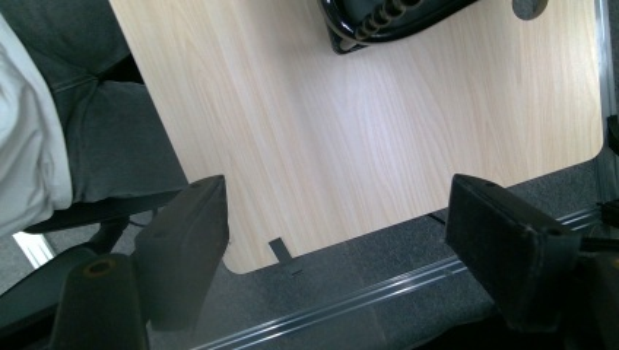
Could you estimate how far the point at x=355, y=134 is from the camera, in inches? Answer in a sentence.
The point at x=355, y=134 is at a depth of 17.5 in.
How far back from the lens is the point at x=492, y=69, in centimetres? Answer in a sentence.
The camera is separated from the point at x=492, y=69 by 43.4 cm.
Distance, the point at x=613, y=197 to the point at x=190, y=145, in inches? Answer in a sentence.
The segment joining the point at x=613, y=197 and the point at x=190, y=145 has a length of 63.0 in.
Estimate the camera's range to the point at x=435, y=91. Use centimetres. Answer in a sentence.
Seen from the camera, the point at x=435, y=91 lies at a depth of 43.6 cm.
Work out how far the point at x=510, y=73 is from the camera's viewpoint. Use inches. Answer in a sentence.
The point at x=510, y=73 is at a depth of 17.2 in.
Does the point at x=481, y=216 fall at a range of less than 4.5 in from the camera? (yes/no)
Yes
